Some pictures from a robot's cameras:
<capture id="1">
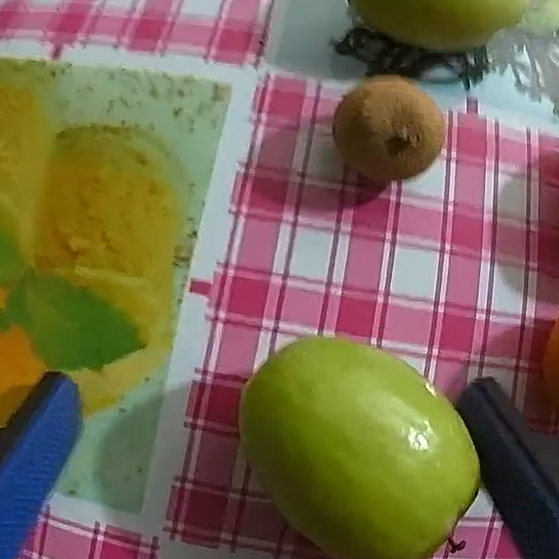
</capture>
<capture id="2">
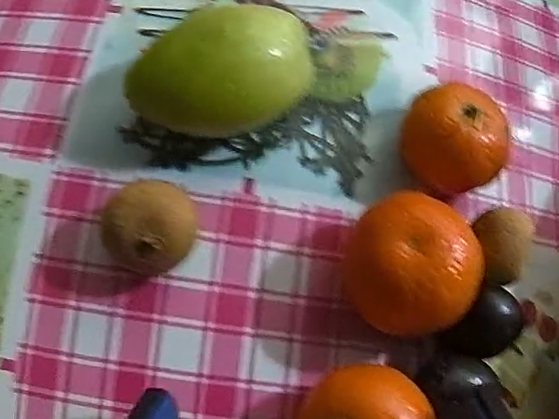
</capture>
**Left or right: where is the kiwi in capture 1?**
right

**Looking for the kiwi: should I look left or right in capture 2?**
left

